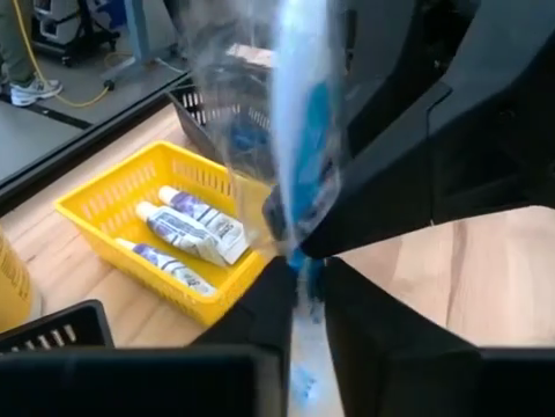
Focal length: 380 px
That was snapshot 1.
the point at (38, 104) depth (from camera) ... 212.4 cm.
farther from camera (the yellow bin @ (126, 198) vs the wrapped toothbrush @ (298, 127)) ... The yellow bin.
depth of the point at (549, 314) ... 29.5 cm.
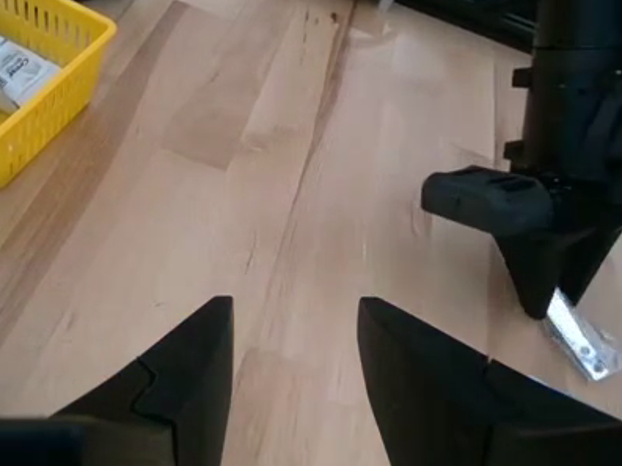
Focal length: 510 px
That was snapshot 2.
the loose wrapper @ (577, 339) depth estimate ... 32.3 cm.
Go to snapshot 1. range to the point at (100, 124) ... 42.7 cm.
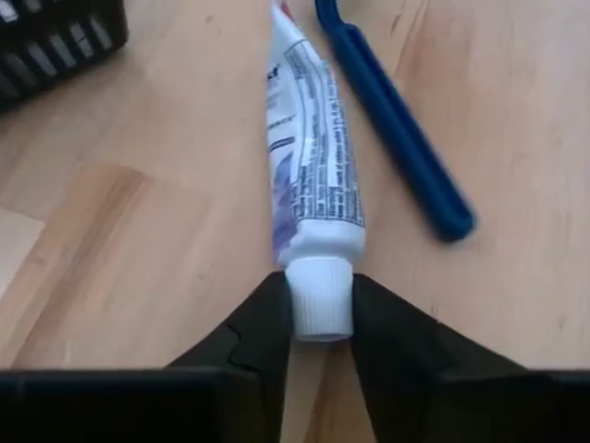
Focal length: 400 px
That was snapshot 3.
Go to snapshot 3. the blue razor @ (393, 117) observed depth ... 13.0 cm.
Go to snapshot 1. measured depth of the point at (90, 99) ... 220.9 cm.
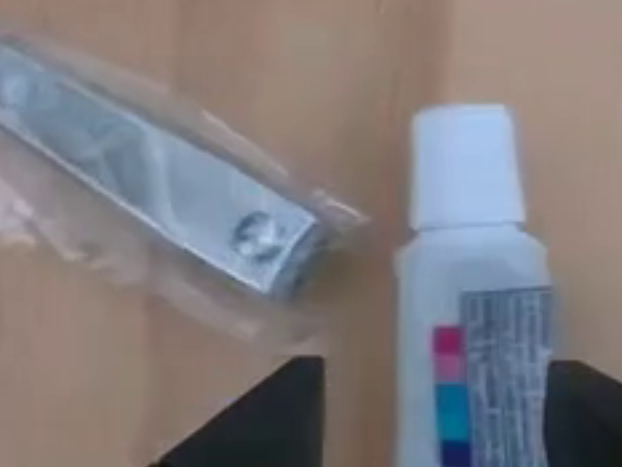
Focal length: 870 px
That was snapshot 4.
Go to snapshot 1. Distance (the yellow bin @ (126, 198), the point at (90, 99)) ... 222.3 cm.
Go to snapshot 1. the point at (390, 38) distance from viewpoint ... 10.8 cm.
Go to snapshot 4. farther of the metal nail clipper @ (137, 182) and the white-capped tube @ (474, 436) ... The metal nail clipper.
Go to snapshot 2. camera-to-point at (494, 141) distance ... 41.5 cm.
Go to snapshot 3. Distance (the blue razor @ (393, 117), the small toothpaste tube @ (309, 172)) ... 4.5 cm.
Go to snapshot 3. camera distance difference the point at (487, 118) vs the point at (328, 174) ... 3.8 cm.
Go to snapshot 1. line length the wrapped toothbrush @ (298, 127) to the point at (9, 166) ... 206.2 cm.
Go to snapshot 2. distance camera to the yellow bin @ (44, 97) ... 23.6 cm.
